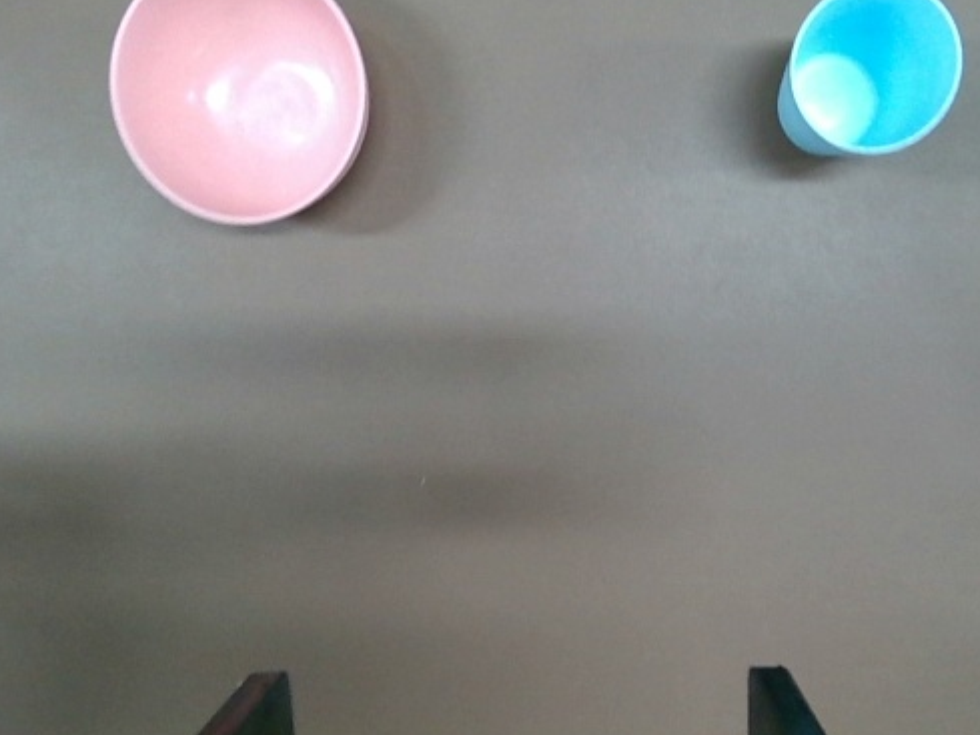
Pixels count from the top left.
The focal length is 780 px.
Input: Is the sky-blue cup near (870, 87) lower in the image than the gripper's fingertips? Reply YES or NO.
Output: NO
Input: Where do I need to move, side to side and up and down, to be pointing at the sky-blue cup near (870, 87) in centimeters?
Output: right by 17.4 centimetres, up by 19.7 centimetres
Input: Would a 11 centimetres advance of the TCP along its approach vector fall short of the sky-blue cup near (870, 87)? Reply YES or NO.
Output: YES
